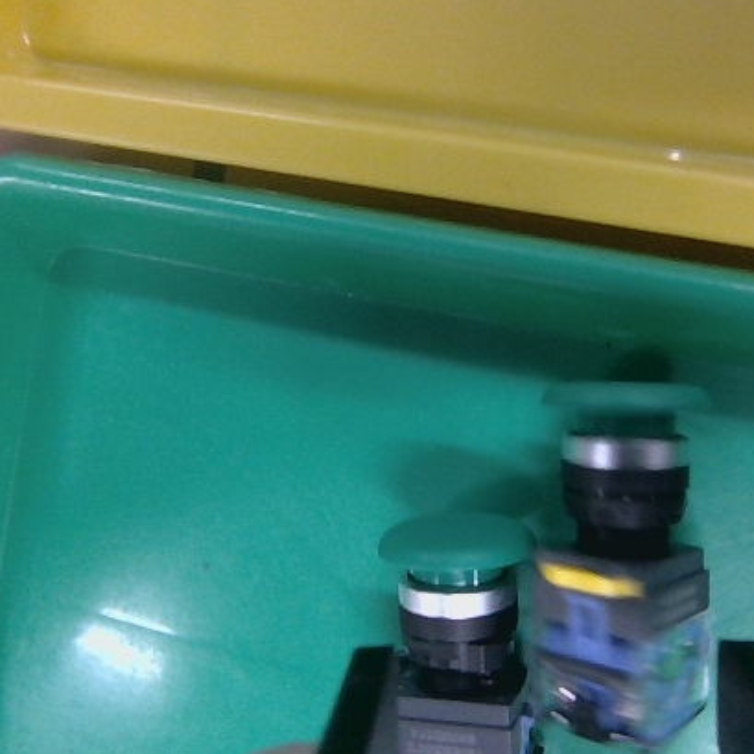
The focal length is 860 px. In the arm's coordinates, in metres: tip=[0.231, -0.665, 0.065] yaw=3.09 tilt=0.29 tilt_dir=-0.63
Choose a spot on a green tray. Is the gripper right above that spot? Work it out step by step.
Green tray: at (174, 489)
Spot straight below the gripper: (578, 642)
Offset right in the picture ≈ -0.122 m
Offset up in the picture ≈ 0.033 m
Picture right, in the arm's axes = (cos(yaw), sin(yaw)) = (cos(3.09), sin(3.09)) = (-0.999, 0.052)
Picture up, in the arm's axes = (-sin(yaw), cos(yaw)) = (-0.052, -0.999)
Move = offset right × picture right + offset up × picture up = -0.122 × (-0.999, 0.052) + 0.033 × (-0.052, -0.999) = (0.120, -0.039) m
Target = tip + move = (0.231, -0.665) + (0.120, -0.039) = (0.351, -0.704) m
Distance to move = √(0.120² + (-0.039)²) = 0.126 m
Lined up (within 0.02 m)? 0.126 ≥ 0.02, so no
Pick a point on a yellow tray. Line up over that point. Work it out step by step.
Yellow tray: at (450, 45)
Spot straight below the gripper: (578, 642)
Offset right in the picture ≈ -0.034 m
Offset up in the picture ≈ 0.150 m
Picture right, in the arm's axes = (cos(yaw), sin(yaw)) = (cos(3.09), sin(3.09)) = (-0.999, 0.052)
Picture up, in the arm's axes = (-sin(yaw), cos(yaw)) = (-0.052, -0.999)
Move = offset right × picture right + offset up × picture up = -0.034 × (-0.999, 0.052) + 0.150 × (-0.052, -0.999) = (0.026, -0.152) m
Target = tip + move = (0.231, -0.665) + (0.026, -0.152) = (0.257, -0.817) m
Distance to move = √(0.026² + (-0.152)²) = 0.154 m
Lined up before the move (within 0.02 m)? 0.154 ≥ 0.02, so no
